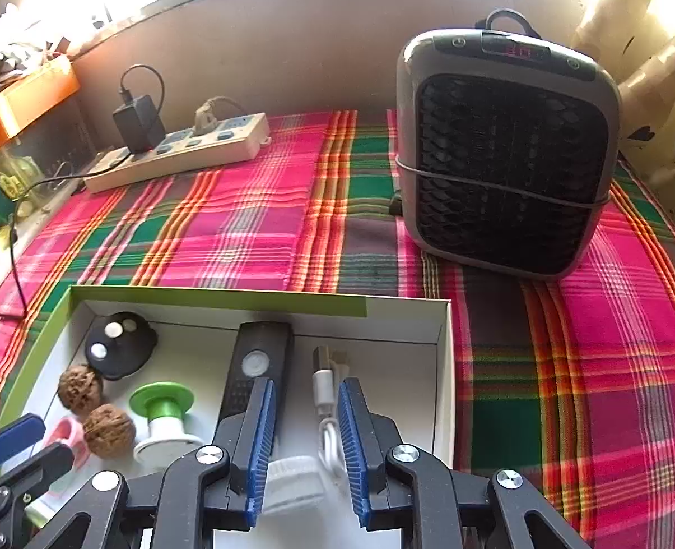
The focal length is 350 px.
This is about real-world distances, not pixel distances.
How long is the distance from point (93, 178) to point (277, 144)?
25.1 centimetres

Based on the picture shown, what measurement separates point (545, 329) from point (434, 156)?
0.360 feet

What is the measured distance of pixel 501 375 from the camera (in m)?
0.15

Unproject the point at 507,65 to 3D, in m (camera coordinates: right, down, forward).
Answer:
(0.073, -0.088, 0.113)

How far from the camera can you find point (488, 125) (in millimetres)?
134

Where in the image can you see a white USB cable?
(325, 374)

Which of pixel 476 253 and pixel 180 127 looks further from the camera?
pixel 180 127

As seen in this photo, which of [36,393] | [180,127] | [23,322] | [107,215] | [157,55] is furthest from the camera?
[180,127]

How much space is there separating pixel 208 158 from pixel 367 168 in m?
0.17

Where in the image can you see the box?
[443,352]

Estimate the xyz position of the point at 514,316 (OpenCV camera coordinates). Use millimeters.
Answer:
(100, 22, 175)

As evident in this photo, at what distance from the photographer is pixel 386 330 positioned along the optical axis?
0.16 metres

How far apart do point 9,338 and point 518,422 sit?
40.1 centimetres

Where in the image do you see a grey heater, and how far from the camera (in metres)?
[507,150], 0.137 metres

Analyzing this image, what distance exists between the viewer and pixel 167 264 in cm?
23.7

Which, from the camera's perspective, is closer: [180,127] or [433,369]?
[433,369]

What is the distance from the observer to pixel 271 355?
14.8 cm

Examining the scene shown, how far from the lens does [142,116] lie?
32.6 cm

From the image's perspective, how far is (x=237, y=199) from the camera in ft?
0.93

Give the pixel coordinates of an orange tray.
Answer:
(20, 100)

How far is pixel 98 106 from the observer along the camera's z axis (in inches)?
17.51
